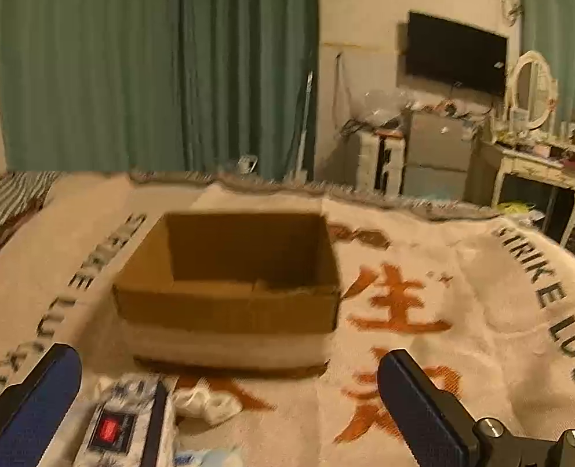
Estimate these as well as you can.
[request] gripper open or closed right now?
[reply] It's open, with a wide gap between the two dark fingers.
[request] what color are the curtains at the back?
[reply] Muted green-teal
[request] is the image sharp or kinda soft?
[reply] It's fairly soft and blurry, with little fine detail visible.
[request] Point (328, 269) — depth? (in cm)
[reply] 38.8 cm
